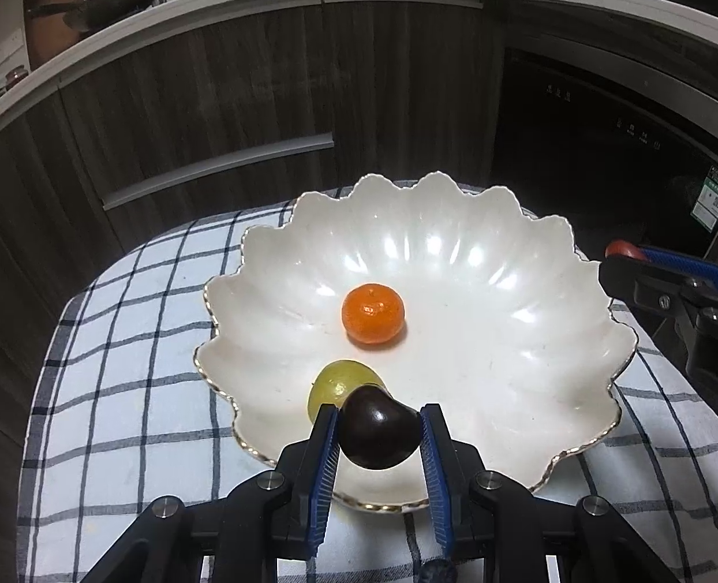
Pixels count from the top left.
### How far from the checked cloth at 112,393 is the dark cherry at 378,428? A rough figure will do.
0.26 metres

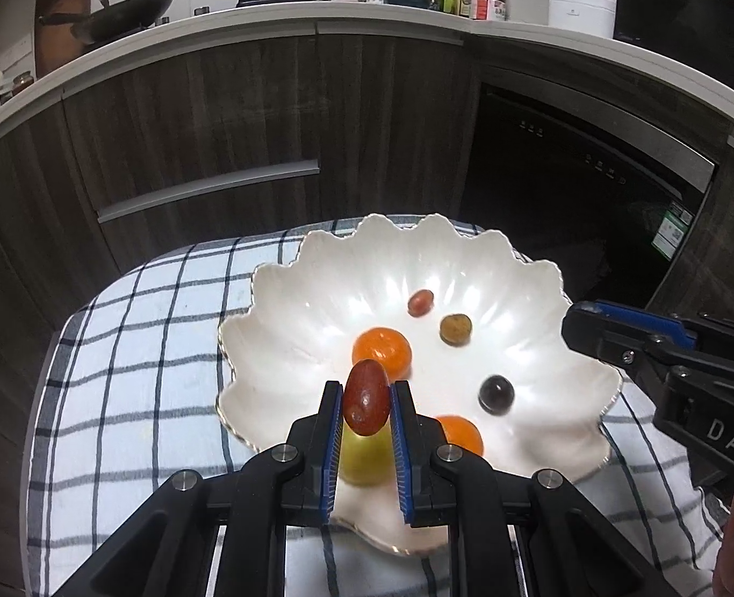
### How far from point 268,37 is the red grape at 366,405? A rough figure will do.
0.73 metres

